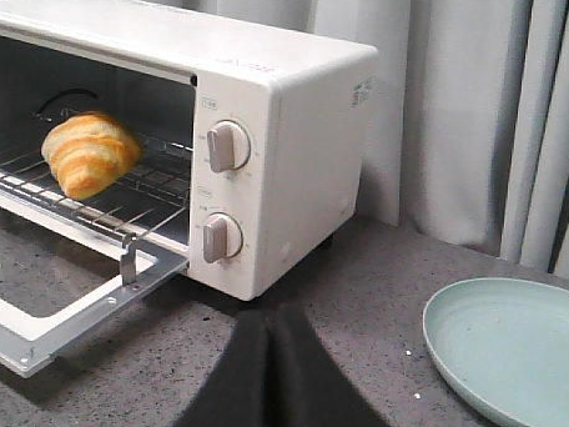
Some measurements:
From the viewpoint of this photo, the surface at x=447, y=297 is 0.545 m away.
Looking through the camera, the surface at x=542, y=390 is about 0.472 m away.
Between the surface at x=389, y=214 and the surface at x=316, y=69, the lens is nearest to the surface at x=316, y=69.
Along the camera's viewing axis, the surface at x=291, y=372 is 0.089 m out.
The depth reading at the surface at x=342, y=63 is 0.512 m.
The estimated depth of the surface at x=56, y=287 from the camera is 0.522 m.
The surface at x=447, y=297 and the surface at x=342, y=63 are 0.224 m apart.
